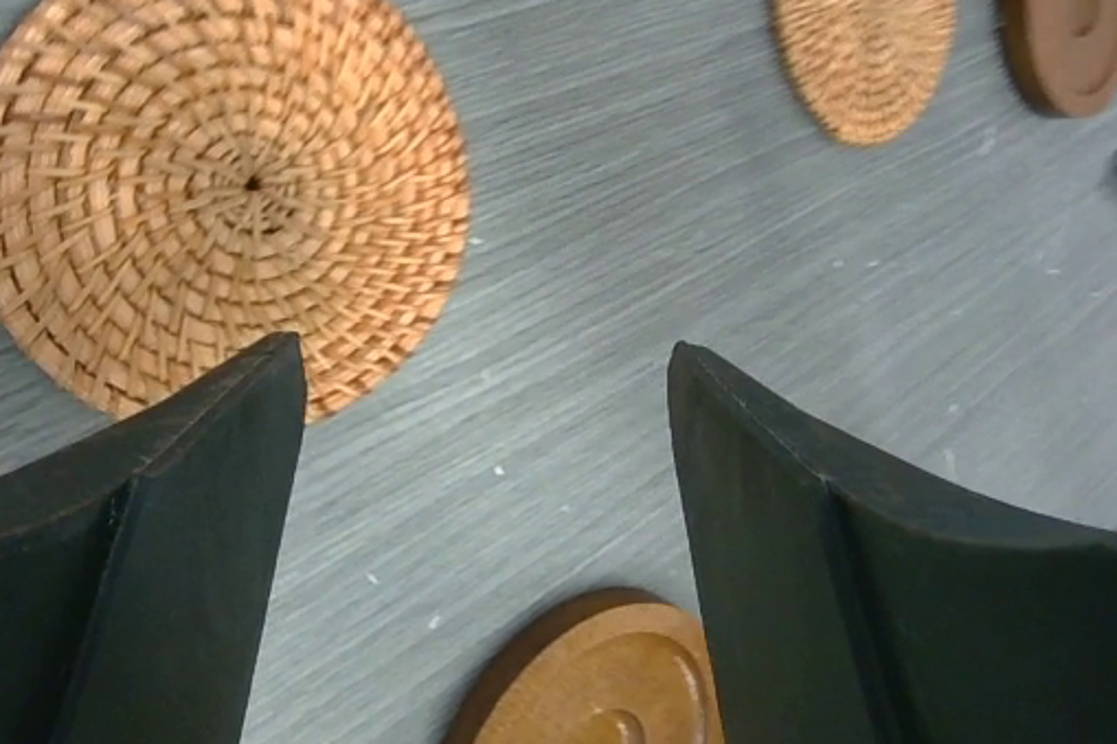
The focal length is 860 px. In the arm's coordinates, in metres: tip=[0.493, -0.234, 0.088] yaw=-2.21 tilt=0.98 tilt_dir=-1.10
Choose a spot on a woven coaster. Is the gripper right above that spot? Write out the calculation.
Woven coaster: at (216, 176)
Spot straight below the gripper: (347, 320)
Gap right in the image ≈ -0.030 m
Gap up in the image ≈ 0.032 m
Image right, in the arm's axes = (cos(yaw), sin(yaw)) = (cos(-2.21), sin(-2.21)) = (-0.597, -0.803)
Image up, in the arm's axes = (-sin(yaw), cos(yaw)) = (0.803, -0.597)
Move = gap right * image right + gap up * image up = -0.030 * (-0.597, -0.803) + 0.032 * (0.803, -0.597) = (0.044, 0.005) m
Target = tip + move = (0.493, -0.234) + (0.044, 0.005) = (0.537, -0.229) m
Length of the move = sqrt(0.044^2 + 0.005^2) = 0.044 m
Lined up (within 0.02 m)? 0.044 >= 0.02, so no
